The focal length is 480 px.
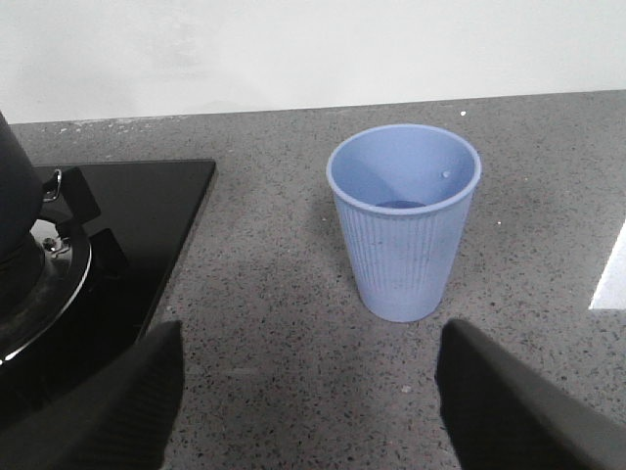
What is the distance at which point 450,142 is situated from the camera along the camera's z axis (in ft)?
0.903

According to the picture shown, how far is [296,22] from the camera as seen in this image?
1.591 feet

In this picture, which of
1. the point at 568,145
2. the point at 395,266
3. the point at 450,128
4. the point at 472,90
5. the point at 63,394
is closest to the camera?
the point at 395,266

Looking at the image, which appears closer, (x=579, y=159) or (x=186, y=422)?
(x=186, y=422)

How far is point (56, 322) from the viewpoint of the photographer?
13.15 inches

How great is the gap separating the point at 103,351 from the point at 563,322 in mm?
294

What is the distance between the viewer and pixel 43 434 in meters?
0.069

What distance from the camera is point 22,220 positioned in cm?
31.6

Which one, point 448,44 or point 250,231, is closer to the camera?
point 250,231

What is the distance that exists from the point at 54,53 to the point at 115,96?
2.84 inches

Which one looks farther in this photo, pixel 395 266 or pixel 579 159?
pixel 579 159

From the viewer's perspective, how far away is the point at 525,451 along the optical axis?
0.256ft

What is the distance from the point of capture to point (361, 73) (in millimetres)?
515

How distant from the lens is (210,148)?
495mm

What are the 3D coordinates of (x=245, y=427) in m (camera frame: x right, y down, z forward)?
(-0.041, 0.115, 0.273)

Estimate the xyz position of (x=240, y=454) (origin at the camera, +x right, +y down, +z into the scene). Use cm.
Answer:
(-4.2, 12.5, 26.2)

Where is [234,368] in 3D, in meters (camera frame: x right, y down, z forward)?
(-0.052, 0.090, 0.301)

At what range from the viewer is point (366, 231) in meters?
0.249

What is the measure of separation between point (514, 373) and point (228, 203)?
0.361 metres

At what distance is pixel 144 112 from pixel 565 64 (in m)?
0.461

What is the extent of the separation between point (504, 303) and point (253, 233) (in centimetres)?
19.6

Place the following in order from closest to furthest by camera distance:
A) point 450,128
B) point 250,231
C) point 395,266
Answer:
1. point 395,266
2. point 250,231
3. point 450,128

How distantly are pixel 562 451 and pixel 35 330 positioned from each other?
346mm
